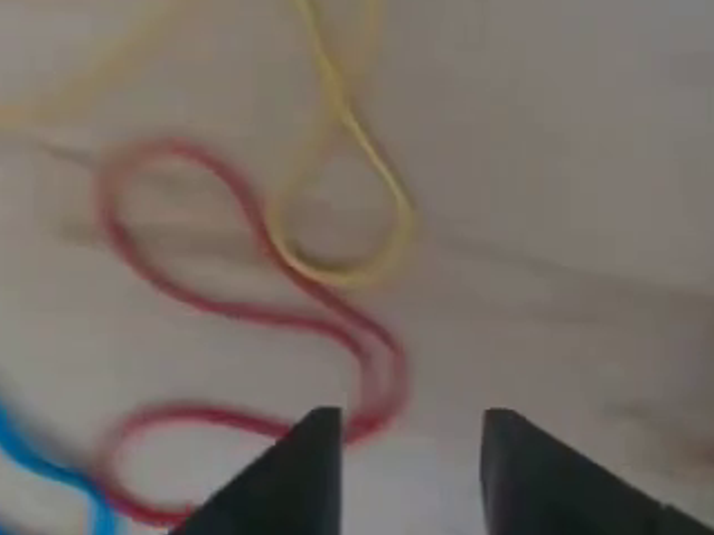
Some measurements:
[request] Depth reading at the surface at column 399, row 3?
[reply] approx. 13.6 cm
[request] Using depth, how far is the surface at column 213, row 446 from the surface at column 110, row 274?
[reply] approx. 4.7 cm
[request] hey which is further back, the surface at column 110, row 274 or the surface at column 388, row 493
[reply] the surface at column 388, row 493
[request] Roughly how far is the surface at column 607, row 7 from the surface at column 569, row 220 in the actual scene?
[reply] approx. 4.1 cm
[request] Can you measure the surface at column 388, row 493 to the surface at column 399, row 3?
[reply] approx. 11.1 cm
